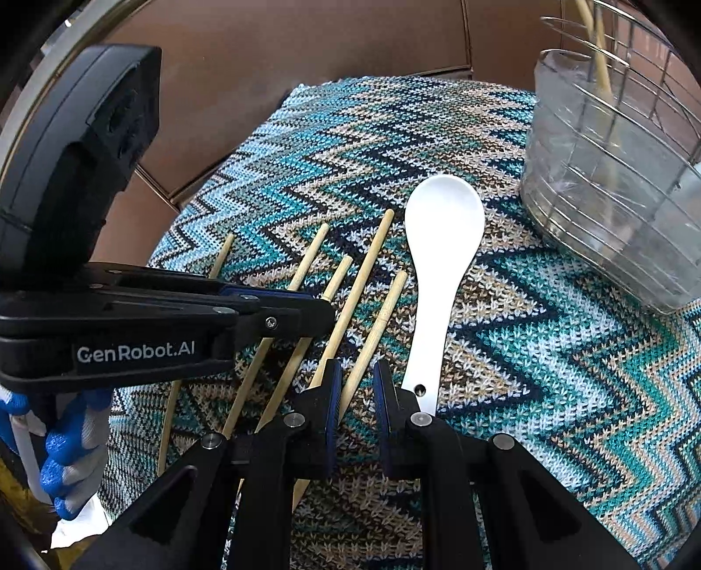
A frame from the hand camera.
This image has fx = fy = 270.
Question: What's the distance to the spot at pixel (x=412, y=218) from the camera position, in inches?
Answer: Around 5.5 in.

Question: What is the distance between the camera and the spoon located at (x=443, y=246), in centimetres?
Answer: Around 13.1 cm.

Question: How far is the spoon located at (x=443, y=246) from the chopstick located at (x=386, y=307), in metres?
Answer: Around 0.043 m.

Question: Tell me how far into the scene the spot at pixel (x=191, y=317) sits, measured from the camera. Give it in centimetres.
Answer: Around 6.0 cm.

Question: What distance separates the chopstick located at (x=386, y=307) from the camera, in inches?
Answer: Around 5.2 in.

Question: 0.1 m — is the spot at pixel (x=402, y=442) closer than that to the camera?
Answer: Yes.

